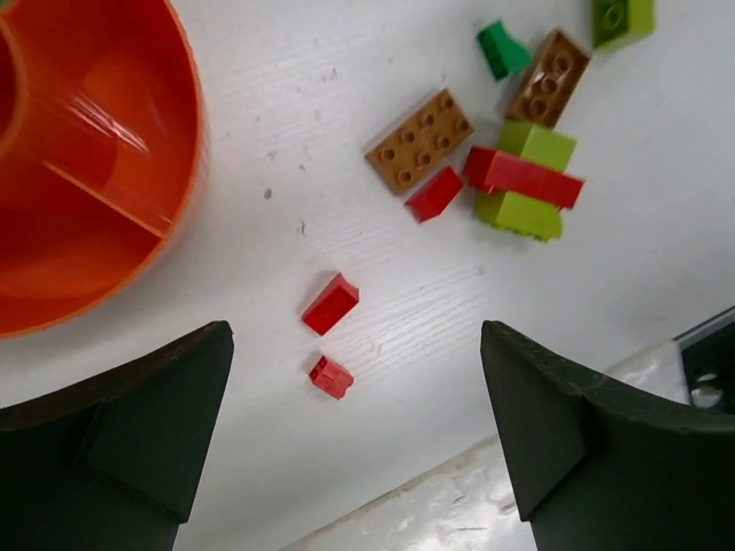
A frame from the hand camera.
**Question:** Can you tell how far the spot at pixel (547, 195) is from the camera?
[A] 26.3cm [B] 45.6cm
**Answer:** A

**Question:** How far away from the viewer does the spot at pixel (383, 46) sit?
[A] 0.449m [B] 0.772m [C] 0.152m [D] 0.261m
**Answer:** D

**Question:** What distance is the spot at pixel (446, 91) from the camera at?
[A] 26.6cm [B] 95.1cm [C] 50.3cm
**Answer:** A

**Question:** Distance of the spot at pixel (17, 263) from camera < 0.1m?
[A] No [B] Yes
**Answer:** A

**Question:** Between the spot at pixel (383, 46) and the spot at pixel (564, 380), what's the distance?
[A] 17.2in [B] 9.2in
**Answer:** B

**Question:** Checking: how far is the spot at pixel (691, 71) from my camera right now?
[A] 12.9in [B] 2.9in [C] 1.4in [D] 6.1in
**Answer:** A

